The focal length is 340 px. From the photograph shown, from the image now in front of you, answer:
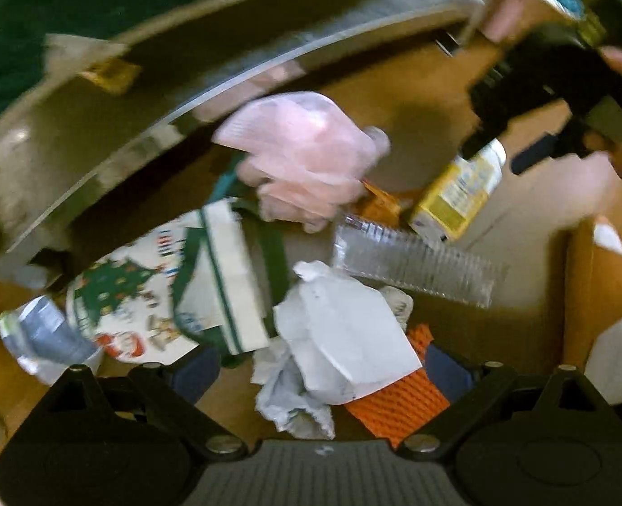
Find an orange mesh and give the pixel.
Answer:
[399,406]

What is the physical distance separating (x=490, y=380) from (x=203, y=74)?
0.830ft

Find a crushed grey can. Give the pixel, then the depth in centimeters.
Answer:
[43,338], 24.1 centimeters

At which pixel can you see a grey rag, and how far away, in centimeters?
[291,403], 22.5 centimeters

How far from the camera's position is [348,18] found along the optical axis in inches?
9.46

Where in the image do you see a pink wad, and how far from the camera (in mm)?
[304,157], 251 mm

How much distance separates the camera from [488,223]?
0.34m

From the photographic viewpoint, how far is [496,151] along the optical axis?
11.39 inches

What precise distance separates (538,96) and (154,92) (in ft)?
0.86

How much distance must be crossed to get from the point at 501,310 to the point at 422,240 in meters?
0.13

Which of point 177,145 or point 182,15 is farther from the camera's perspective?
point 177,145

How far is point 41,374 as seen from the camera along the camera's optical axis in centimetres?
22.1

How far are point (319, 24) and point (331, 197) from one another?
0.15 m

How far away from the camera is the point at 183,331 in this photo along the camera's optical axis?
9.65 inches

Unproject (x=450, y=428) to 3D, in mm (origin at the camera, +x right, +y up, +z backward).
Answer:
(29, -37, -60)

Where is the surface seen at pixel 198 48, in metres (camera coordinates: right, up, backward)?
(-0.089, 0.159, -0.219)

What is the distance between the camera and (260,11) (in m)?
0.23

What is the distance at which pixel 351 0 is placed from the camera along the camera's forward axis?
0.24 m

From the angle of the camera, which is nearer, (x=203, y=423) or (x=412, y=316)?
(x=203, y=423)

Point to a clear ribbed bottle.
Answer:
[417, 263]

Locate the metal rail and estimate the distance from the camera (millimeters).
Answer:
(156, 117), 209 millimeters

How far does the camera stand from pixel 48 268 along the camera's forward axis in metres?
0.24

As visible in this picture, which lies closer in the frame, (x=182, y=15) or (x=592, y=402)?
(x=592, y=402)
